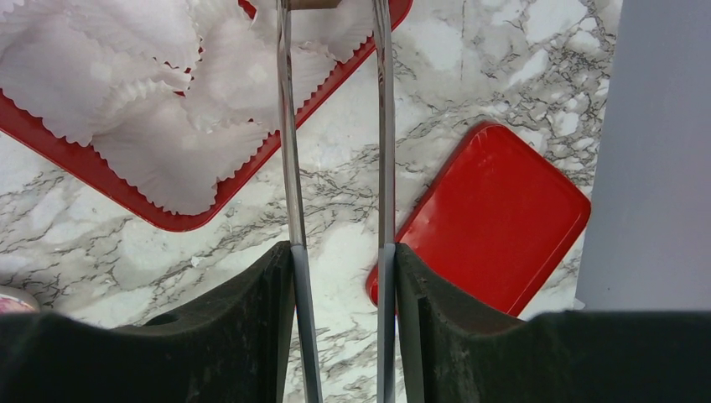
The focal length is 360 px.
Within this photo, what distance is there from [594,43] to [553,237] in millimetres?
182

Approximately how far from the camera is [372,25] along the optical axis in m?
0.213

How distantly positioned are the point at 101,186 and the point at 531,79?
30.5cm

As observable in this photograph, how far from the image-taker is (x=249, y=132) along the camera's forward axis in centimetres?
22.2

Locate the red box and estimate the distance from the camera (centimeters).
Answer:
[127,198], 17.8 centimeters

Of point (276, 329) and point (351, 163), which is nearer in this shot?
point (276, 329)

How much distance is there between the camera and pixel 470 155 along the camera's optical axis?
297mm

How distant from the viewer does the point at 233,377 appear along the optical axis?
7.4 centimetres

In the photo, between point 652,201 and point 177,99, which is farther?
point 652,201

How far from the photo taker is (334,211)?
280 millimetres

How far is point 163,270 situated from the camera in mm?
252

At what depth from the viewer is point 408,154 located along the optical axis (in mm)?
283

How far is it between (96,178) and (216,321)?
14.4 centimetres

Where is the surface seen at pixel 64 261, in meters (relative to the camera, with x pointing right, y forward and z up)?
(-0.186, 0.228, -0.037)

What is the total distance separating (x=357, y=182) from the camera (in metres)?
0.277

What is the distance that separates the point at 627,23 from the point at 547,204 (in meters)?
0.169

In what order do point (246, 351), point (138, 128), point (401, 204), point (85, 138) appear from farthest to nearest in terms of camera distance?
point (401, 204) → point (138, 128) → point (85, 138) → point (246, 351)

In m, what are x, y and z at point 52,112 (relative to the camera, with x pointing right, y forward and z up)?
(-0.154, 0.181, 0.046)
